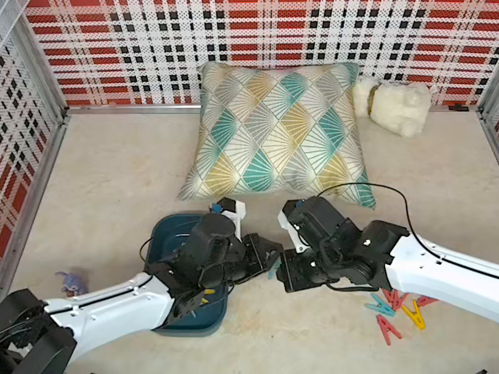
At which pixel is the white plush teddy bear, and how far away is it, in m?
(393, 110), 1.125 m
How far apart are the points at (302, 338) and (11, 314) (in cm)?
55.3
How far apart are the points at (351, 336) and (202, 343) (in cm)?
28.0
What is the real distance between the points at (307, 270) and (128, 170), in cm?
58.4
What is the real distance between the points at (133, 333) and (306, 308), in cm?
41.7
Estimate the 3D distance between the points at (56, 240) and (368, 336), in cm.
68.6
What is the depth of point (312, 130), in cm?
96.7
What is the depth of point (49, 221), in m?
1.015
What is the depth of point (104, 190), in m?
1.074
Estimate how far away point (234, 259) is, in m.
0.737
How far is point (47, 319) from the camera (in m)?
0.468
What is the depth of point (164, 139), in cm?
118.2
